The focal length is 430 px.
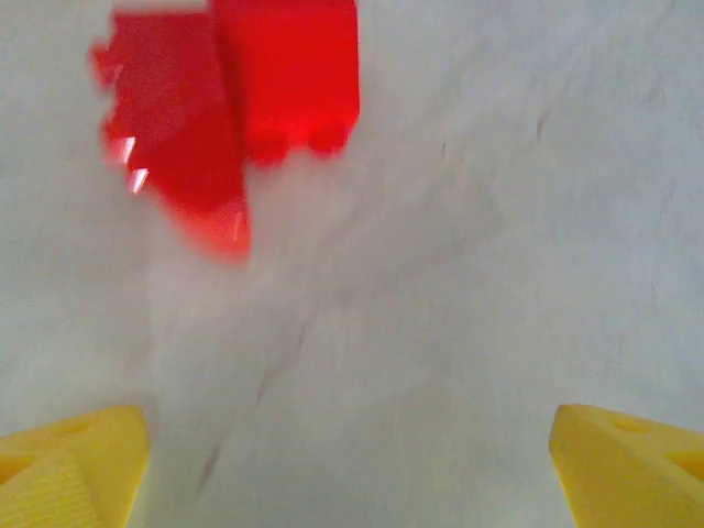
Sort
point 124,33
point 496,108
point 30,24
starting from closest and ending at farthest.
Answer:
point 124,33
point 30,24
point 496,108

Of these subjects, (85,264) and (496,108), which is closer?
(85,264)

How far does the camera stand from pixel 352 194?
121 millimetres

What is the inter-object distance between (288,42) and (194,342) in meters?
0.074

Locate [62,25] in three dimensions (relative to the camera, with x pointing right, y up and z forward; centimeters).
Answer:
(-7.4, 6.2, 11.1)

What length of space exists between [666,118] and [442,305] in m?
0.114

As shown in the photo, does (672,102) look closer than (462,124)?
No

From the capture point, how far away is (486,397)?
11.9cm

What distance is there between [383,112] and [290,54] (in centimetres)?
3.8

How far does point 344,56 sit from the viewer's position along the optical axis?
0.335 ft

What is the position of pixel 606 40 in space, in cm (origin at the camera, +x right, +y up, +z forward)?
(9.4, 8.2, 15.4)

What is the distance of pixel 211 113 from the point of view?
8.7 centimetres

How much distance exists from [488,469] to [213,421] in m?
0.073

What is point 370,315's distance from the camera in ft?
0.379

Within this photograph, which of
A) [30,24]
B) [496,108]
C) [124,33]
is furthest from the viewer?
[496,108]

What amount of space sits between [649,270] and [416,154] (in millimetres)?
86

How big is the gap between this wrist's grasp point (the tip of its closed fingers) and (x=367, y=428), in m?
0.019

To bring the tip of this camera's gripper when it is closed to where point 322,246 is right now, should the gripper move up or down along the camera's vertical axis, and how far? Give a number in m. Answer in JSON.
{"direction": "up", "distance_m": 0.040}

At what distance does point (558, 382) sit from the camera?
12.5 cm

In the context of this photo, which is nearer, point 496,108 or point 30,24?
point 30,24

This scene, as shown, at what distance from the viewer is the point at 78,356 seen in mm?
98

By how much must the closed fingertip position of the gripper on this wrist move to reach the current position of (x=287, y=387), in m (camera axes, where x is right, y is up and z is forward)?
(-0.015, 0.005, 0.015)

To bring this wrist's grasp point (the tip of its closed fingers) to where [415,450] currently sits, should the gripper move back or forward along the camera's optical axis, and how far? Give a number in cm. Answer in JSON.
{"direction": "forward", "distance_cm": 1.9}

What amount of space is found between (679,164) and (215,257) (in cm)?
16.0

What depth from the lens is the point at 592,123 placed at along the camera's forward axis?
14.6 cm

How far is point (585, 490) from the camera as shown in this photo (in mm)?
81

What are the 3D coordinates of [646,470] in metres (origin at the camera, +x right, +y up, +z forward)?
(0.046, -0.031, 0.065)
